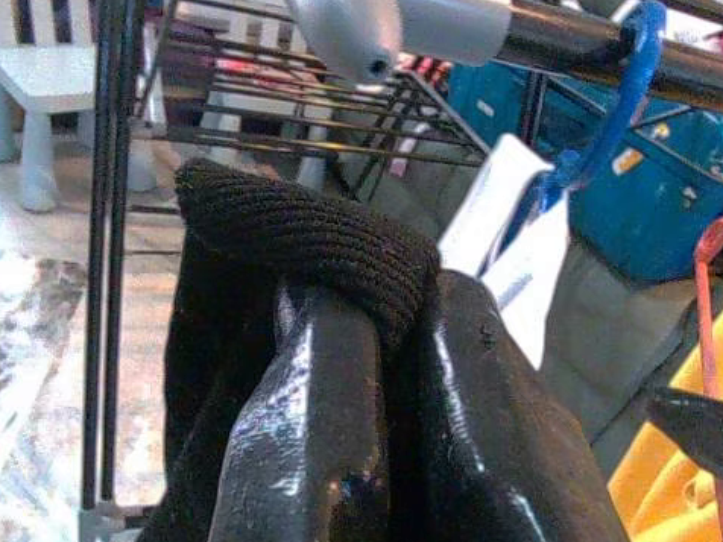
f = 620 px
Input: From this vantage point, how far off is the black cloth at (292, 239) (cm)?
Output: 7 cm
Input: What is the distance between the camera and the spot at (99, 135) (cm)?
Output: 69 cm
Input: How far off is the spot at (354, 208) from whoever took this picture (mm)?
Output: 79 mm
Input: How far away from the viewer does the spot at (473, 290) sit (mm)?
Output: 77 mm
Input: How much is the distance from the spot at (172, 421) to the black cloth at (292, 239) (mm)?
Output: 55 mm
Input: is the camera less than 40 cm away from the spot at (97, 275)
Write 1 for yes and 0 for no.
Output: 0
